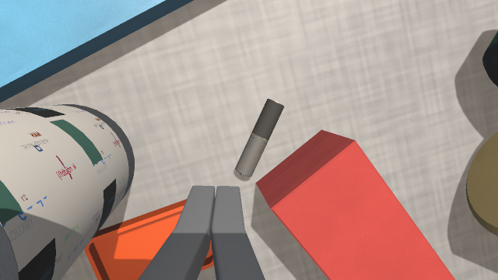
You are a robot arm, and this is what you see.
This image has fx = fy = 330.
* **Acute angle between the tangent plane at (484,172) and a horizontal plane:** 90°
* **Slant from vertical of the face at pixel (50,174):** 0°
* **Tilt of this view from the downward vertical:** 11°
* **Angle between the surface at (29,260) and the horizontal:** 90°
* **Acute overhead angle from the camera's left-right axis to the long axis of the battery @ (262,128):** 65°
